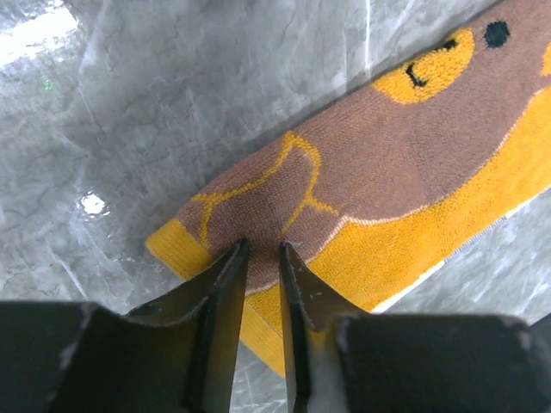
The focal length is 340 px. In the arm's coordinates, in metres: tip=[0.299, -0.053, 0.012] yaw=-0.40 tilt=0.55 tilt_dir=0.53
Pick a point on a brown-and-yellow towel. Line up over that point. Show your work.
Brown-and-yellow towel: pixel (394, 175)
Going straight down, the gripper lands at: (260, 248)
Gap right in the image ~ 0.065 m
Gap up in the image ~ 0.026 m
Image right, in the arm's axes = (cos(yaw), sin(yaw)) = (cos(-0.40), sin(-0.40)) = (0.921, -0.389)
Image up, in the arm's axes = (-sin(yaw), cos(yaw)) = (0.389, 0.921)
Move = gap right * image right + gap up * image up = 0.065 * (0.921, -0.389) + 0.026 * (0.389, 0.921) = (0.070, -0.001) m
Target = tip + move = (0.299, -0.053) + (0.070, -0.001) = (0.369, -0.054) m
Length of the move = sqrt(0.070**2 + (-0.001)**2) = 0.070 m
Lined up before the move (within 0.02 m)? 0.070 >= 0.02, so no
